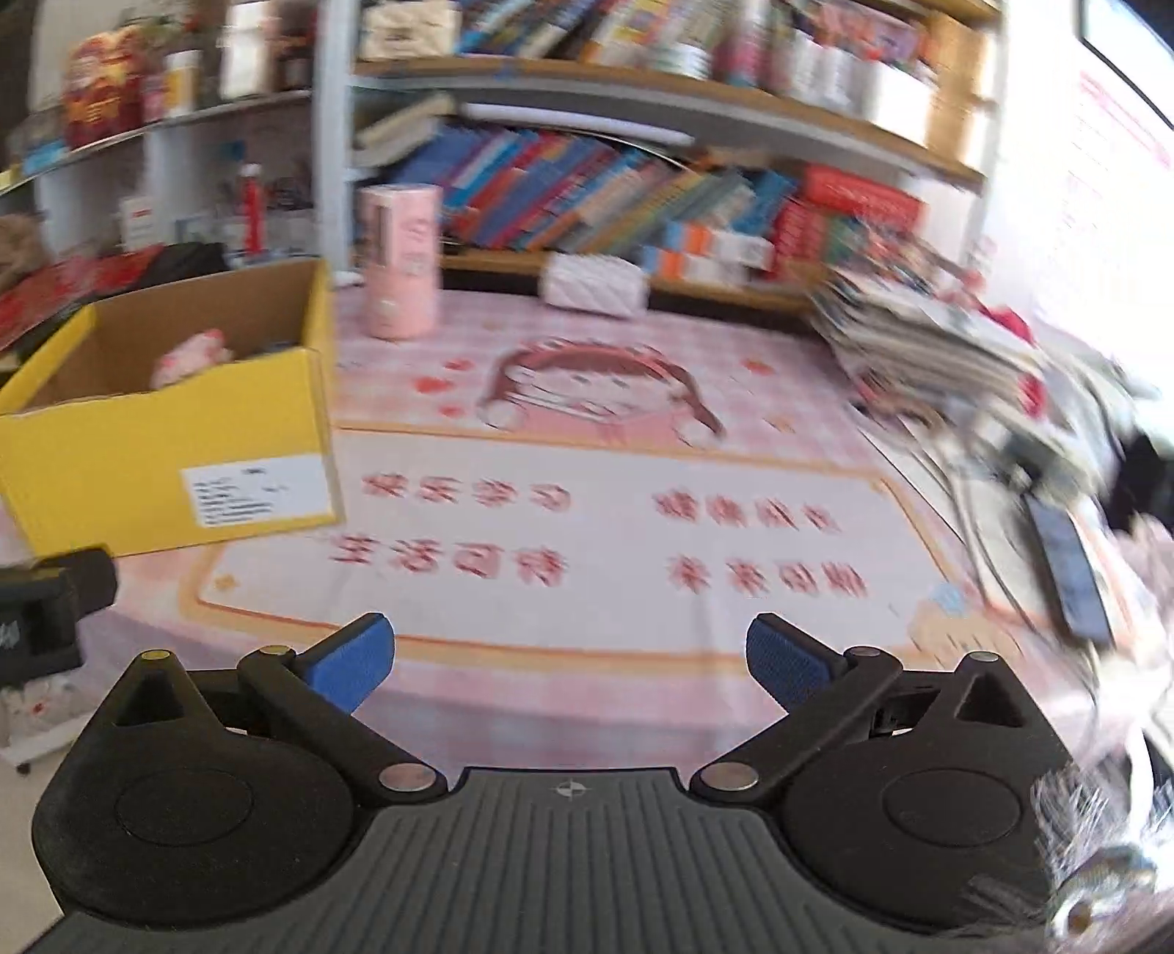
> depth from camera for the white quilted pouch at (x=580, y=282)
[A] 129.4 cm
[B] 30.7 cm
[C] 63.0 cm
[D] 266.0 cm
C
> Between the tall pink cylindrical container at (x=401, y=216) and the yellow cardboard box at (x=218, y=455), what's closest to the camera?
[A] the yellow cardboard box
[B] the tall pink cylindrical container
A
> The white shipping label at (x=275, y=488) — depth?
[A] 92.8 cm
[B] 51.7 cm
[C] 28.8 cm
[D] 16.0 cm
C
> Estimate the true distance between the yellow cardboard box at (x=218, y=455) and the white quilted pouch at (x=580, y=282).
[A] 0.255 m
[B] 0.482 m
B
